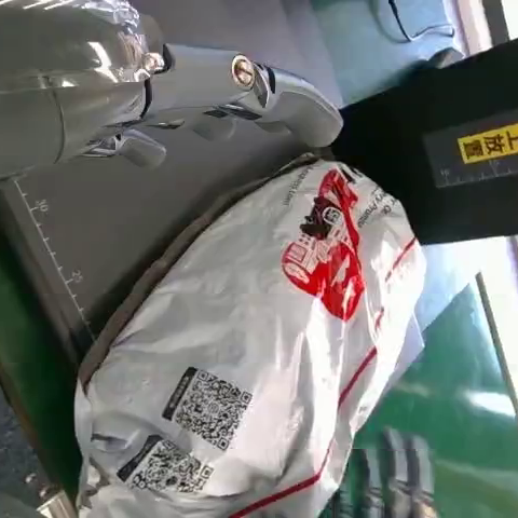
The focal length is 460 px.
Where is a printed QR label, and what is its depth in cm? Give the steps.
Location: (207, 404)
Edge pixels: (175, 389), (239, 423)
Apparent span = √((239 − 175)² + (423 − 389)²) = 72 px
Physical span ≈ 4.0 cm
Depth = focal length × physical span ÷ apparent span = 460 × 4.0 ÷ 72 = 25.6 cm
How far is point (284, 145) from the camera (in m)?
0.412
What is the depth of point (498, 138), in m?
0.346
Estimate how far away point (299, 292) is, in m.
0.300
